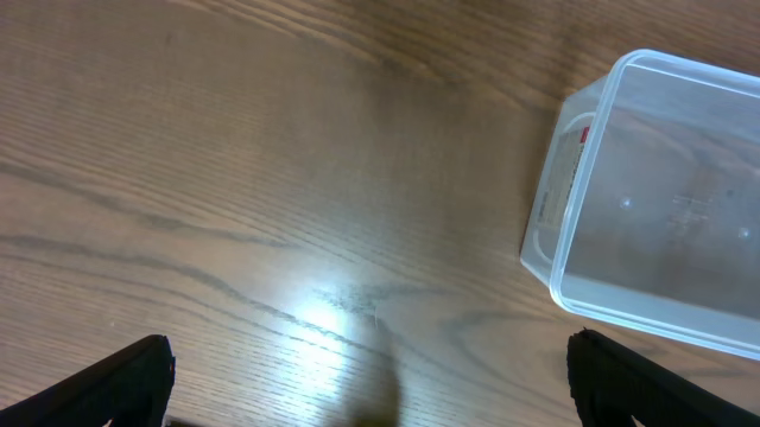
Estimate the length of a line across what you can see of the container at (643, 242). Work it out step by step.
True size ~ 18.7 cm
Edges: (634, 329), (700, 63)
Size in the image = sqrt((700 - 634)**2 + (329 - 63)**2) = 274 px
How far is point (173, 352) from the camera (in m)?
0.37
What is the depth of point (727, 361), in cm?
37.6
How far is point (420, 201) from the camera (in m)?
0.36
